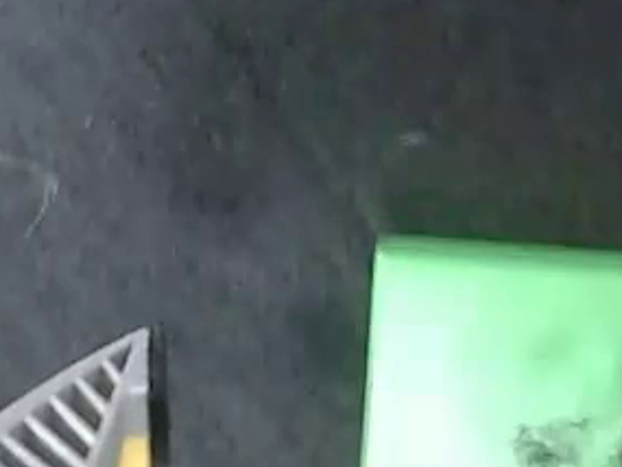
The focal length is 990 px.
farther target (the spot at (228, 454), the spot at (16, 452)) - the spot at (228, 454)
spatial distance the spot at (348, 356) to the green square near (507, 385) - 20 millimeters
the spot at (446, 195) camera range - 127 millimeters
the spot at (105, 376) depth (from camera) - 117 millimeters
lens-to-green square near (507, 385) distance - 131 millimeters
